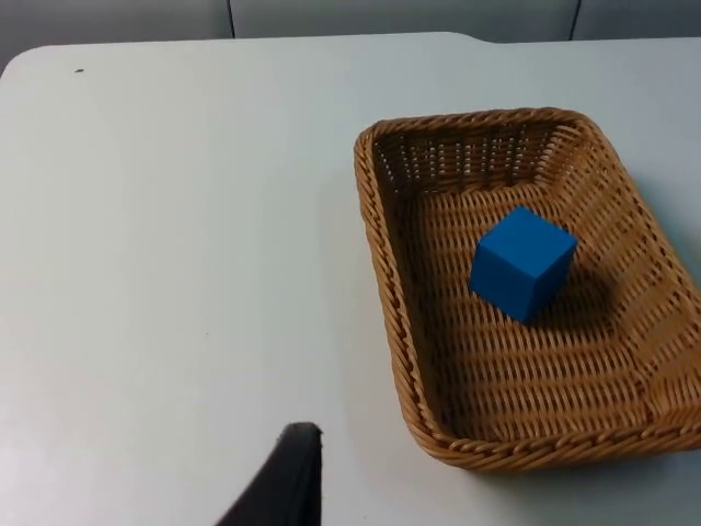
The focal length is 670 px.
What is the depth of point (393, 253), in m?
0.455
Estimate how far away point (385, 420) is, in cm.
44.1
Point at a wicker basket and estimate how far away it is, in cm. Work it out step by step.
Pixel: (593, 382)
Endpoints: (382, 305), (681, 266)
Apparent size = sqrt((681 - 382)**2 + (305 - 266)**2) = 302 px
Physical size ~ 19.7 cm
Depth = focal length * physical size / apparent size = 670 * 19.7 / 302 = 43.7 cm
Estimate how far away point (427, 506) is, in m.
0.405
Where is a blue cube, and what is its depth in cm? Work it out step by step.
Pixel: (524, 256)
Endpoints: (493, 304), (548, 221)
Apparent size = sqrt((548 - 493)**2 + (304 - 221)**2) = 100 px
Physical size ~ 6.9 cm
Depth = focal length * physical size / apparent size = 670 * 6.9 / 100 = 46.2 cm
